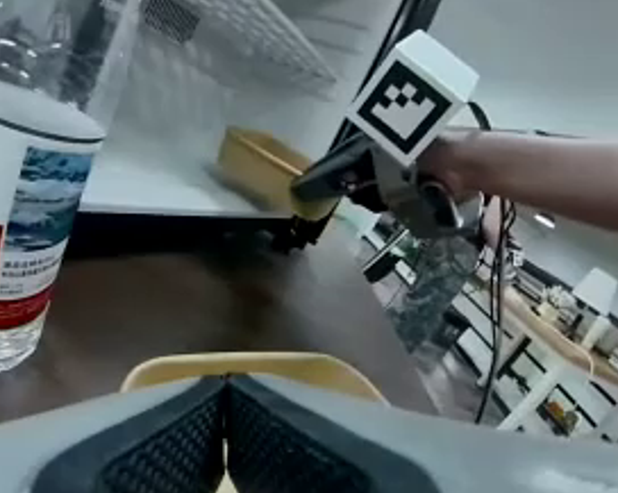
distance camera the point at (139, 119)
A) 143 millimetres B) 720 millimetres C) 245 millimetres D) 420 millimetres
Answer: D)
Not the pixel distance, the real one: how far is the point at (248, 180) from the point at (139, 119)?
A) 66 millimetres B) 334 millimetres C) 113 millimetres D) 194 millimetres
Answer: D)
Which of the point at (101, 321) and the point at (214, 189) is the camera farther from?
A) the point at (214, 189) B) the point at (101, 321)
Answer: A)
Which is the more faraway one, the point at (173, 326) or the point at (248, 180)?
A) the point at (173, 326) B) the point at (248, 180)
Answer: B)
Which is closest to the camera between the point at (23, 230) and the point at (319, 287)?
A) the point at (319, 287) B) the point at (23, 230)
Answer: B)
